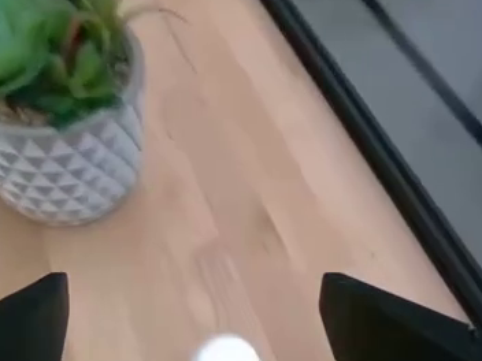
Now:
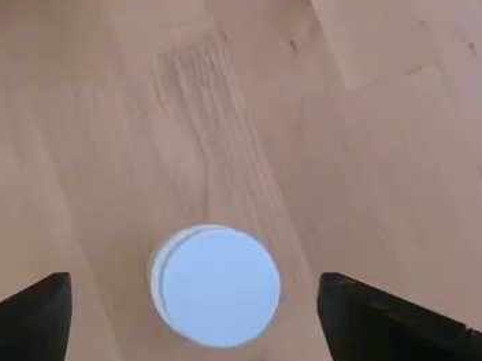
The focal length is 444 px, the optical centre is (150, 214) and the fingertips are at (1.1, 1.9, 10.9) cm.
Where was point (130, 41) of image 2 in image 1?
[175, 247]
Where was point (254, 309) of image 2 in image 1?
out of view
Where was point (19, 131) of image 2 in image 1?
[110, 295]
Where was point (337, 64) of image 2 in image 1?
[292, 258]
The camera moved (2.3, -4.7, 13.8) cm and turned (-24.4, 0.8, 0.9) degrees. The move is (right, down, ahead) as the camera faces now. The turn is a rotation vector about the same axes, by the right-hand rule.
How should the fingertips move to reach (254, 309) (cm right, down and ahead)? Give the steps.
In image 1: out of view, so can't triangulate
Depth ≈ 13.8 cm
Right of the camera = (x - centre x) × depth / focal length = (254 - 150) × 13.8 / 444 = 3.2 cm
Down from the camera = (y - centre y) × depth / focal length = (309 - 214) × 13.8 / 444 = 3.0 cm
From the fingertips = (right, down, depth) - fingertips = (3.2, 3.0, 13.8) - (1.1, 1.9, 10.9) = (2.1, 1.1, 2.9) cm
Between the fingers? no
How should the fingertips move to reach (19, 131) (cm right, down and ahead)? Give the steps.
In image 1: (110, 295)
Lens distortion: small
Without the rotation = (110, 295) rotated by (24.4, -0.8, -0.9) degrees = (103, 103)
Parallax in x = 103 - 19 = 84 px
Pixels from centre = 103 - 150 = -47 px
Depth = (focal length × move right - pixels from centre × move ahead) / parallax = (444 × 2.3 - (-47) × 13.8) / 84 = (1021.2 - (-648.6)) / 84 = 1669.8 / 84 = 19.9 cm
Right of the camera = (x - centre x) × depth / focal length = (19 - 150) × 19.9 / 444 = -5.9 cm
Down from the camera = (y - centre y) × depth / focal length = (131 - 214) × 19.9 / 444 = -3.7 cm
From the fingertips = (right, down, depth) - fingertips = (-5.9, -3.7, 19.9) - (1.1, 1.9, 10.9) = (-7.0, -5.6, 9.0) cm
Between the fingers? no
